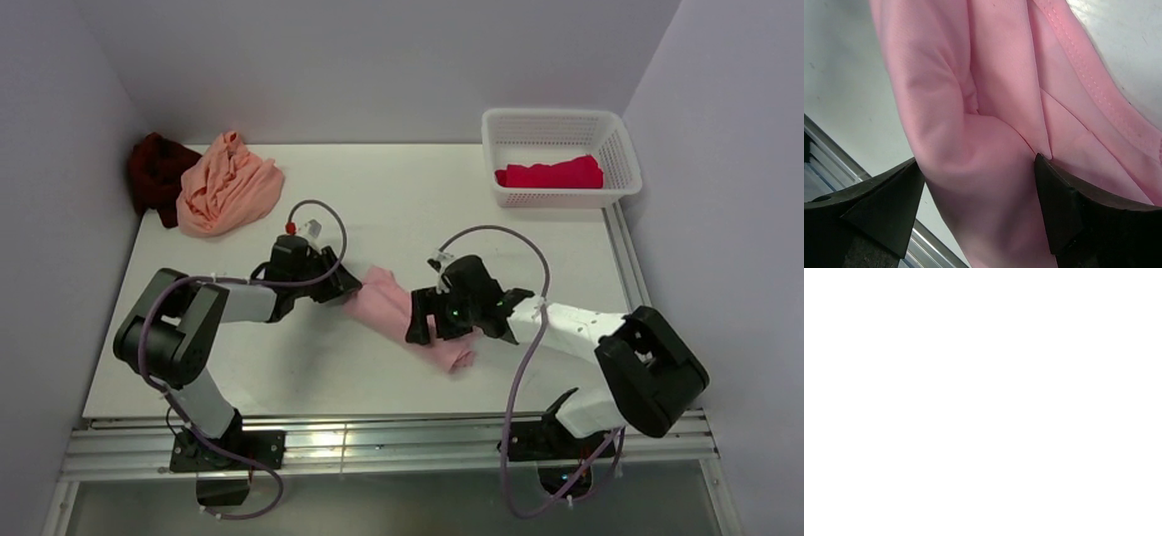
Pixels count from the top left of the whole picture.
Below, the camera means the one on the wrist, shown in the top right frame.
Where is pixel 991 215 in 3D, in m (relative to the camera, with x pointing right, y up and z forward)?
(0.002, -0.047, 0.126)

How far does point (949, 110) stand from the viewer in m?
0.114

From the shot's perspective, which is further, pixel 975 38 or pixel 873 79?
pixel 873 79

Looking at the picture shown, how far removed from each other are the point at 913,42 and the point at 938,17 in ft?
0.071

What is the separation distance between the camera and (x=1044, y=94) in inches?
5.36

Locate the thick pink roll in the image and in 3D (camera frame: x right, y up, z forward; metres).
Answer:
(1000, 67), at (0.008, 0.041, 0.136)

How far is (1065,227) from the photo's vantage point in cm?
9.1

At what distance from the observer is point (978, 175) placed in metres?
0.118

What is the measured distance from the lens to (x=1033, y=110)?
134mm

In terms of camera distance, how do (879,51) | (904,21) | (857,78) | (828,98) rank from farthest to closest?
(828,98)
(857,78)
(879,51)
(904,21)

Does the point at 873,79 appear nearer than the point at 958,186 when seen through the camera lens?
No

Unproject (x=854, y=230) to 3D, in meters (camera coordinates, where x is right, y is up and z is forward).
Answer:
(-0.044, -0.032, 0.071)

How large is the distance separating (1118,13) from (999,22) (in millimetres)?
63

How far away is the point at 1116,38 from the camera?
11.5 centimetres

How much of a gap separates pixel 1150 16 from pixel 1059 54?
45mm

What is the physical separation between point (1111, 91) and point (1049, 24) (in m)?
0.052

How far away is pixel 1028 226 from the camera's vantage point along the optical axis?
0.453 feet

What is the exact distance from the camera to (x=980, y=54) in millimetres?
140
